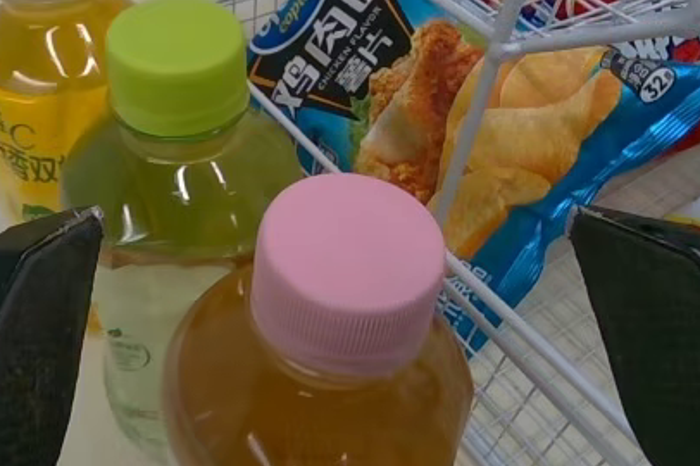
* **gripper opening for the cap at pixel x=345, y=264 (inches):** 1.1
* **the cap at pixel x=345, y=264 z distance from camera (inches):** 3.9
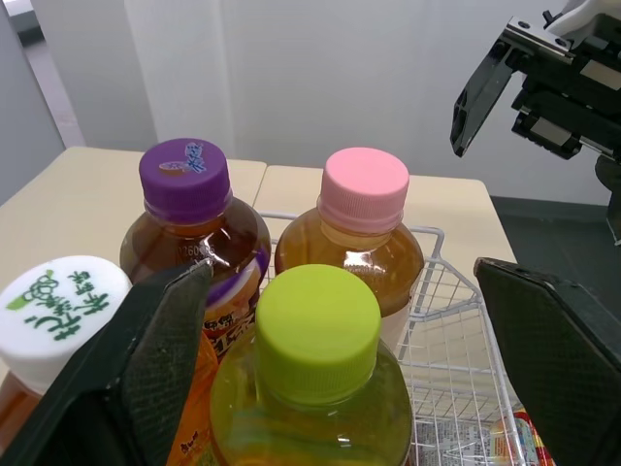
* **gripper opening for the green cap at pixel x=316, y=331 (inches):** 1.0
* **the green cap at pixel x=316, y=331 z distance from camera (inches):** 3.1
